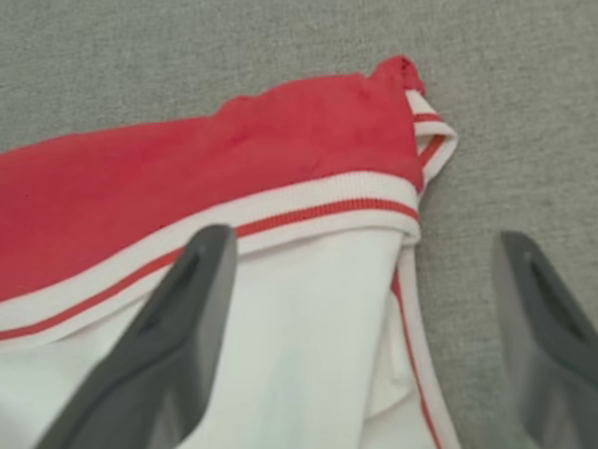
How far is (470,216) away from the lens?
0.579ft

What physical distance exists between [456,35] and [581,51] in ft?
0.130

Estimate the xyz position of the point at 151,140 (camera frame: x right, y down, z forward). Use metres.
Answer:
(-0.043, -0.025, 0.199)

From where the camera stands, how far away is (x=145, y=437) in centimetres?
7.5

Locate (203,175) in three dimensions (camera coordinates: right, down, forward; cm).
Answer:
(-2.6, -1.4, 18.5)

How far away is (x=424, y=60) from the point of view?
0.205 metres

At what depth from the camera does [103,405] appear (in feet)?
0.251

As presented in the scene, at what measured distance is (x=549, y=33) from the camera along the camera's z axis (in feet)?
0.648

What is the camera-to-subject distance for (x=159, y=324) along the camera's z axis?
8.7 cm

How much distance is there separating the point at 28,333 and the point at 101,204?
40 millimetres

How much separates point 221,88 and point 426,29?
71mm

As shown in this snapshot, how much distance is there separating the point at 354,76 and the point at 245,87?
46 millimetres

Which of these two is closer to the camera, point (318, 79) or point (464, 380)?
point (464, 380)

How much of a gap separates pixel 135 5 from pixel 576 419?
23.6 centimetres

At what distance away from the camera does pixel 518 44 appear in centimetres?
19.9

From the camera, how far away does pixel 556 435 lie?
0.076m

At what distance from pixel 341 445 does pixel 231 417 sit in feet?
0.091

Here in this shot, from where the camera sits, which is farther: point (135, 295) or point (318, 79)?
point (318, 79)

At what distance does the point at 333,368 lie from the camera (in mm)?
148

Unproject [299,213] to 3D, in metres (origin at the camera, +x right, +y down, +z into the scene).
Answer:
(0.000, -0.003, 0.164)
